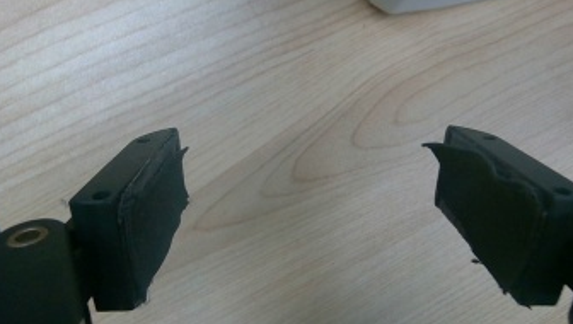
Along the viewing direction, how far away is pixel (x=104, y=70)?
around 15.8 cm
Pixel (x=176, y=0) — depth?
around 16.1 cm
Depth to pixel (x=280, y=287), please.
around 16.0 cm
